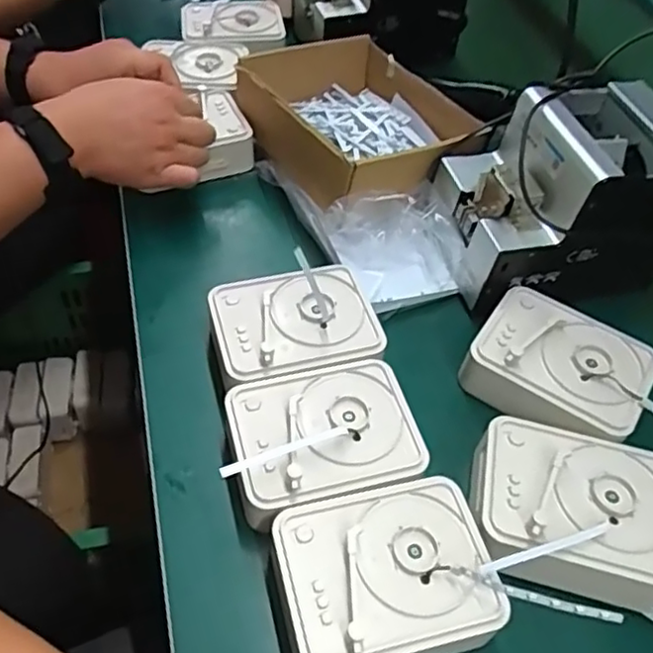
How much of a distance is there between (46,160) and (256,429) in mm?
279

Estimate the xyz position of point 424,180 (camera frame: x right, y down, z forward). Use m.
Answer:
(0.090, -0.134, 0.590)

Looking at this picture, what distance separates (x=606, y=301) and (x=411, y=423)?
0.882 feet

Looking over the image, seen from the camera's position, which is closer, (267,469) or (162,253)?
(267,469)

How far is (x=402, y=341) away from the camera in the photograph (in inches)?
21.58

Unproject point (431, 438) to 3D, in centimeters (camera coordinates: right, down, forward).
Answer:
(8.0, 8.6, 49.1)

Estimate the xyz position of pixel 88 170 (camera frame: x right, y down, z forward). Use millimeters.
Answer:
(-209, -137, 550)

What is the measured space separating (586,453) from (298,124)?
39.0 cm

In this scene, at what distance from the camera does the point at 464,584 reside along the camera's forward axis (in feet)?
1.257

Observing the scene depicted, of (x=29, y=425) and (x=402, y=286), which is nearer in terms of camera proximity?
(x=402, y=286)

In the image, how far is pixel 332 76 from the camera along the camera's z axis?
0.730 metres

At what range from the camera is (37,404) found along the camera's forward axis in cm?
104.4

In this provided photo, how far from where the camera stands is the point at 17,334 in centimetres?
110.5

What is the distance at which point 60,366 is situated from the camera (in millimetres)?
1113

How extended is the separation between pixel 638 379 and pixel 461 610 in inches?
9.07

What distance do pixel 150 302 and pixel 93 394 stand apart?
0.610 metres

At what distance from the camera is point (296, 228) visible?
0.619 metres

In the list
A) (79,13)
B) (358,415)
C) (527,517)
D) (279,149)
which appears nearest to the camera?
(527,517)

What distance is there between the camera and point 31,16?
32.62 inches

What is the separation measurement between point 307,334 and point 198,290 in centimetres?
12.2

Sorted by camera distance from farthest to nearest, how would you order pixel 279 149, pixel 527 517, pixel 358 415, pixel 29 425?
1. pixel 29 425
2. pixel 279 149
3. pixel 358 415
4. pixel 527 517

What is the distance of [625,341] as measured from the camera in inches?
20.14

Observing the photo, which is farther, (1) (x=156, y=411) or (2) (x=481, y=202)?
(2) (x=481, y=202)
